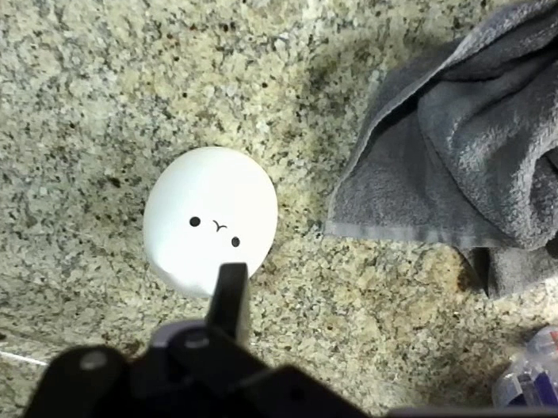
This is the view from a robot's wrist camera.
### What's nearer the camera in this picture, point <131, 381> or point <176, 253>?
point <131, 381>

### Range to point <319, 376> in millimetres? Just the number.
702

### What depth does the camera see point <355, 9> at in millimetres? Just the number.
498

